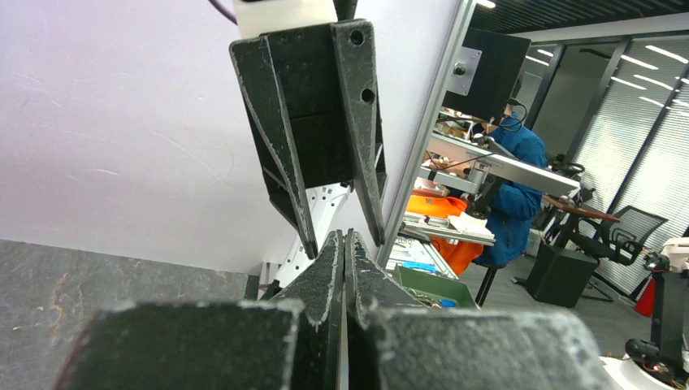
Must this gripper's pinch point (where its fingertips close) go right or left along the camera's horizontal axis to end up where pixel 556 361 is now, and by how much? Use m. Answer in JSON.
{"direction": "right", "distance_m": 0.020}

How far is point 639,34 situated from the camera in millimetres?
3763

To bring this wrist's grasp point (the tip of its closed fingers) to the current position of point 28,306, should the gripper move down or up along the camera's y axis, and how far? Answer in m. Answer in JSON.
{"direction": "down", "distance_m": 0.165}

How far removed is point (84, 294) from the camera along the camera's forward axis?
62.9 cm

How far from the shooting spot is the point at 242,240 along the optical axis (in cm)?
84.1

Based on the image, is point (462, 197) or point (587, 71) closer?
point (462, 197)

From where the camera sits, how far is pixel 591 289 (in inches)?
136.29

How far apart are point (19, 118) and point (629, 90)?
17.002 feet

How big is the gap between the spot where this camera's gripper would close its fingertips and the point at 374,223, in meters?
0.032

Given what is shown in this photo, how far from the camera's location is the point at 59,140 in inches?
27.99

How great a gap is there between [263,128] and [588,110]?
5.070 meters

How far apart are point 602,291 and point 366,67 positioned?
431.4cm

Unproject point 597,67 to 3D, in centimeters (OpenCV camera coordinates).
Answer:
(296.6, -154.5, 416.2)

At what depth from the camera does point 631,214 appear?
3392mm

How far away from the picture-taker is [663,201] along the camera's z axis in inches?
135.10

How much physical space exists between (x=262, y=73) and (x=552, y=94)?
5.287m

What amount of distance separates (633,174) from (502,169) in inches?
153.71

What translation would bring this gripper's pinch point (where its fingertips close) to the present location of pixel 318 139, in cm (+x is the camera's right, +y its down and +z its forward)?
(-1.9, -5.5, 7.7)

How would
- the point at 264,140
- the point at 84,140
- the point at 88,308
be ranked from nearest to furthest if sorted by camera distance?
the point at 264,140 → the point at 88,308 → the point at 84,140

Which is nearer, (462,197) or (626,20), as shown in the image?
(462,197)

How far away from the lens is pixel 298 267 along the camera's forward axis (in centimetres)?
57.2

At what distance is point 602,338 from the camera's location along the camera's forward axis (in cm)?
261.1

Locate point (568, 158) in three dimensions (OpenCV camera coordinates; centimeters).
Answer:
(271.3, -46.0, 433.0)

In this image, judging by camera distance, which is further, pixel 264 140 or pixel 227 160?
pixel 227 160

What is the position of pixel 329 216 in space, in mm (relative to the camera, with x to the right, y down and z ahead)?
(-33, 34, 569)

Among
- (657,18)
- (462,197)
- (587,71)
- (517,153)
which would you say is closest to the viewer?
(517,153)

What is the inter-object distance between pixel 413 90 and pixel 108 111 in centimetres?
64.2
